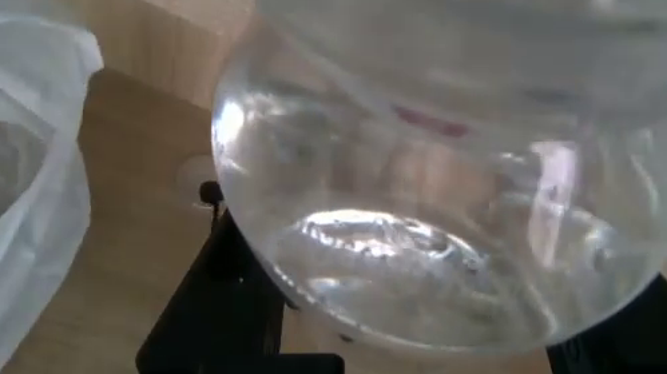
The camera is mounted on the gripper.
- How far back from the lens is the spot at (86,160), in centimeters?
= 39.1
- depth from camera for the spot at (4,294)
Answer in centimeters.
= 26.3
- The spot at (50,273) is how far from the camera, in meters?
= 0.299
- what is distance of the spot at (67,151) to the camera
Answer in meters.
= 0.287
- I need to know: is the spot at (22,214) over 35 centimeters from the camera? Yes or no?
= No.
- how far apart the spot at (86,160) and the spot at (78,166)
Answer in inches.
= 3.7
